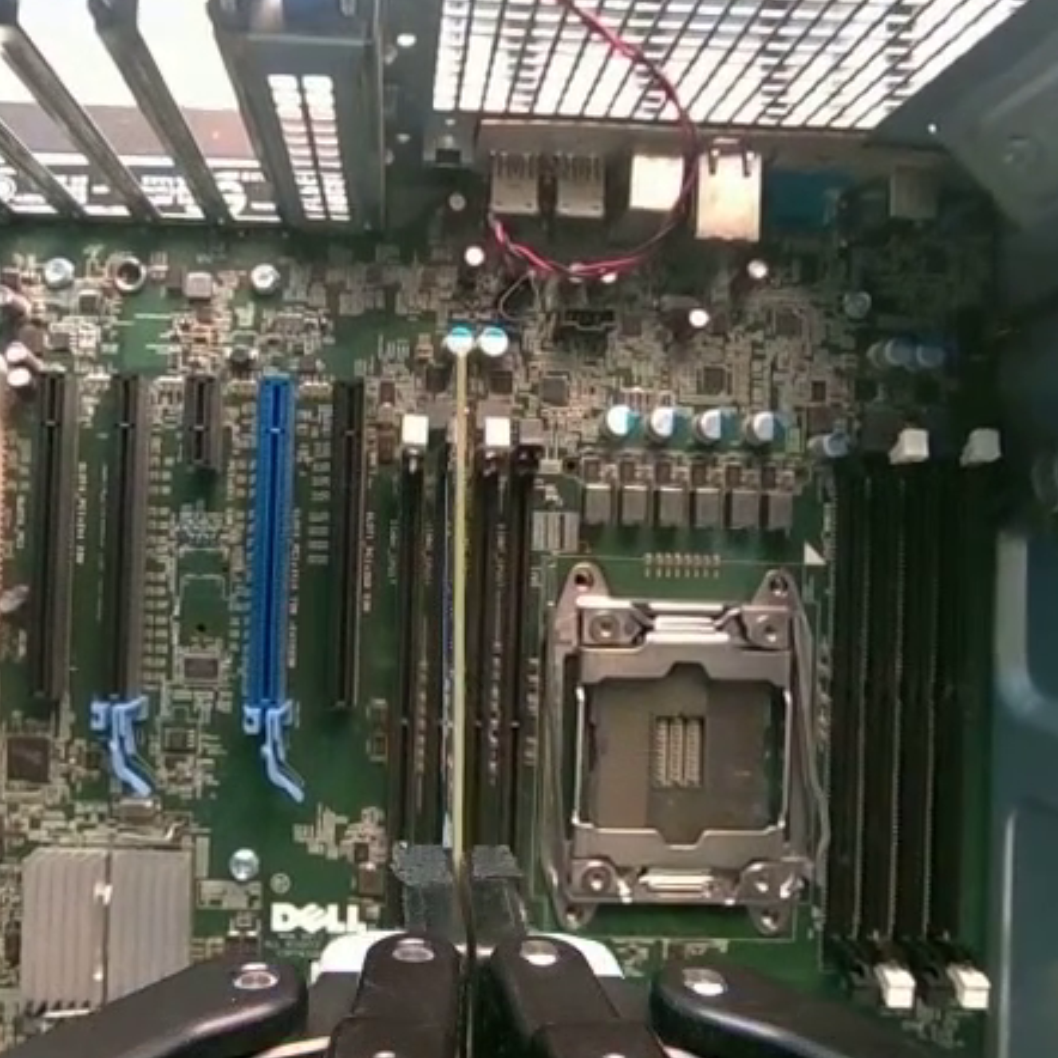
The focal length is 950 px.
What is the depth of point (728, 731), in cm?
26.8
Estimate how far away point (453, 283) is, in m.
0.272
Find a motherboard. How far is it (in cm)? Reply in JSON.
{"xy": [195, 621], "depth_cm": 26.8}
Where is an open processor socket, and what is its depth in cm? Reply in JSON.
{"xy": [680, 750], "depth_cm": 26.8}
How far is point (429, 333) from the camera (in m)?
0.271
